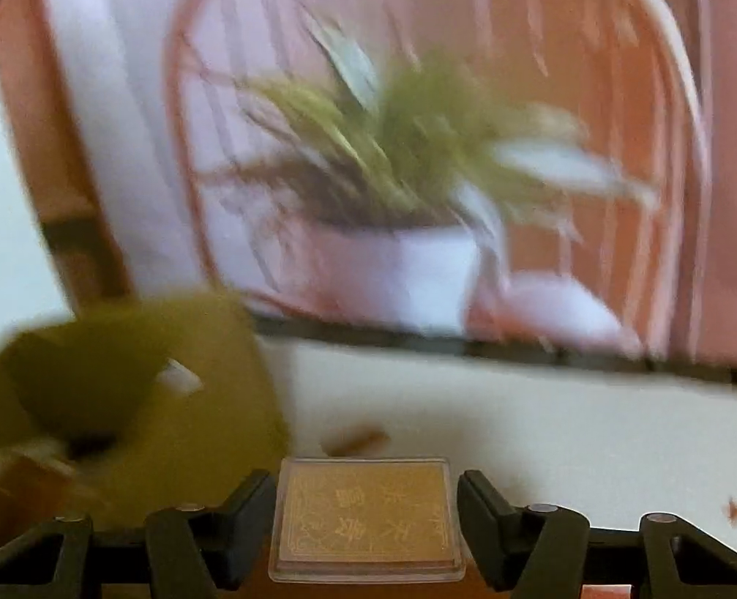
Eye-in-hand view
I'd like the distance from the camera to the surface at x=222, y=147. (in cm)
The camera is 42.9 cm from the surface at x=222, y=147.
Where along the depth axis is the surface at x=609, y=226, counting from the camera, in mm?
The depth is 314 mm.
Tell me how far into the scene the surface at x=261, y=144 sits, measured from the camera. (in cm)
The surface at x=261, y=144 sits about 41.0 cm away.
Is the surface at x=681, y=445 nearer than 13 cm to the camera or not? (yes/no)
no
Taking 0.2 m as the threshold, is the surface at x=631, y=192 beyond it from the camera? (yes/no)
yes
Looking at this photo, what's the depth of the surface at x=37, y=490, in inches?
It's about 8.8 in away.
